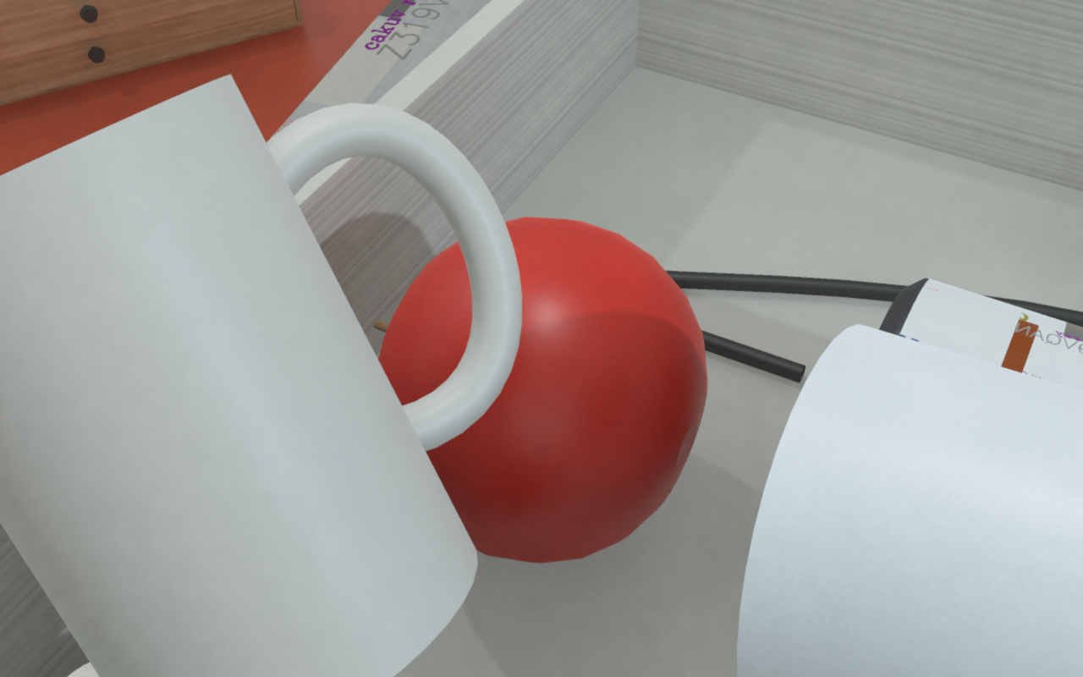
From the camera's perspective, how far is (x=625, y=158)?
43.2 cm

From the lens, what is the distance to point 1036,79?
399 millimetres

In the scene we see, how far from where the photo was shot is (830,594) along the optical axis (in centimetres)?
18.6

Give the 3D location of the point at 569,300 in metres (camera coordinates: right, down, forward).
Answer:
(0.006, -0.008, 0.259)

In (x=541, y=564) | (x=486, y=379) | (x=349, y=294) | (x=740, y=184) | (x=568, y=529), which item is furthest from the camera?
(x=740, y=184)

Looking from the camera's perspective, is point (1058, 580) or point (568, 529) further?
point (568, 529)

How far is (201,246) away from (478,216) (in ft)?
0.21

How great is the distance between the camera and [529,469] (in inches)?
10.08

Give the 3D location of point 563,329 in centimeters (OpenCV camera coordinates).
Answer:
(0.5, -0.2, 25.6)

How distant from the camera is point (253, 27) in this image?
2.16 metres

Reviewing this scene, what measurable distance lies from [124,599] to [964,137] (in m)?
0.34

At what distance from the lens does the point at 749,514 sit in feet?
1.05

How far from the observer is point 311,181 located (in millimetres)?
306

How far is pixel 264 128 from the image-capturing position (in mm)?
1984

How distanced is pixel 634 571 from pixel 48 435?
0.17m

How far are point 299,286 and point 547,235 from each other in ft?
0.29

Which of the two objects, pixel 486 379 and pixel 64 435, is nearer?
pixel 64 435

